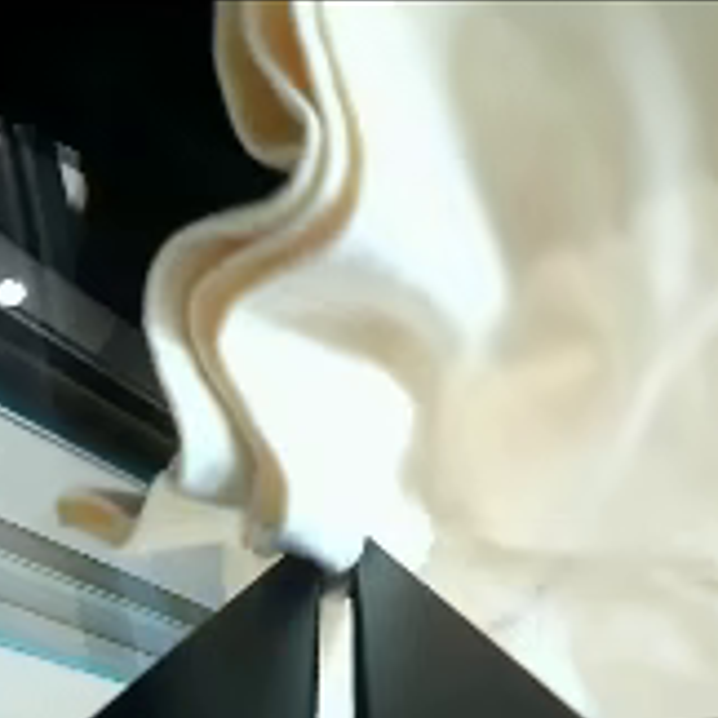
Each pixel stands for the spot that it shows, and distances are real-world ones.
From the point at [108, 600] to the point at [113, 290] it is 10.5 centimetres.
Relative to the camera, the point at [126, 343] sits at a depth of 22.1 centimetres.
The point at [126, 343] and the point at [68, 245] sit about 3.0 centimetres from each other.
Measured from the camera, the point at [113, 290] is 20.8 centimetres away.
